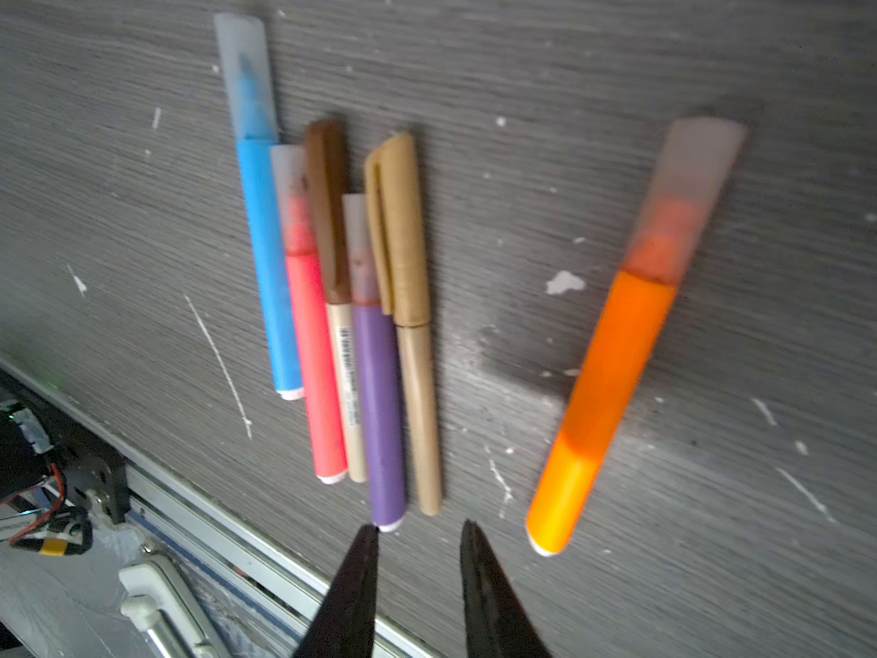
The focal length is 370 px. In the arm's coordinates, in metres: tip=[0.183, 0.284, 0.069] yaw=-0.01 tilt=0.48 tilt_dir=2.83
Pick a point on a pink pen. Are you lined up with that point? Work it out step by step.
Pink pen: pixel (286, 156)
Where the gripper would land: (484, 425)
Gap right in the picture ≈ -0.072 m
Gap up in the picture ≈ 0.091 m
Picture right, in the arm's axes = (cos(yaw), sin(yaw)) = (cos(-0.01), sin(-0.01)) = (1.000, -0.010)
Picture up, in the arm's axes = (-sin(yaw), cos(yaw)) = (0.010, 1.000)
Move = gap right * picture right + gap up * picture up = -0.072 * (1.000, -0.010) + 0.091 * (0.010, 1.000) = (-0.071, 0.092) m
Goal = tip + move = (0.183, 0.284) + (-0.071, 0.092) = (0.112, 0.376) m
Length of the move = sqrt((-0.071)^2 + 0.092^2) = 0.116 m
Lined up (within 0.02 m)? 0.116 >= 0.02, so no
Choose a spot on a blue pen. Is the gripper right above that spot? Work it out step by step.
Blue pen: pixel (239, 30)
Where the gripper would land: (484, 425)
Gap right in the picture ≈ -0.087 m
Gap up in the picture ≈ 0.128 m
Picture right, in the arm's axes = (cos(yaw), sin(yaw)) = (cos(-0.01), sin(-0.01)) = (1.000, -0.010)
Picture up, in the arm's axes = (-sin(yaw), cos(yaw)) = (0.010, 1.000)
Move = gap right * picture right + gap up * picture up = -0.087 * (1.000, -0.010) + 0.128 * (0.010, 1.000) = (-0.086, 0.129) m
Goal = tip + move = (0.183, 0.284) + (-0.086, 0.129) = (0.097, 0.413) m
Length of the move = sqrt((-0.086)^2 + 0.129^2) = 0.155 m
Lined up (within 0.02 m)? 0.155 >= 0.02, so no
